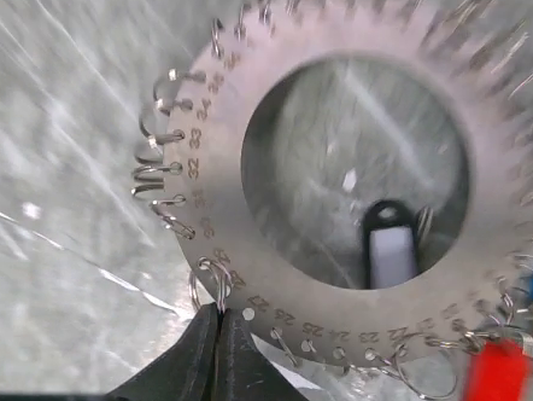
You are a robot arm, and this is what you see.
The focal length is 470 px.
Placing cropped thumbnails of the black key tag located at (391, 248) and the red key located at (501, 367) side by side in their original left-to-right order, which would be at the left end, the red key located at (501, 367) or the black key tag located at (391, 248)?
the black key tag
Would pushing the red key located at (501, 367) away from the black key tag located at (391, 248) send it rightward in this image?
yes
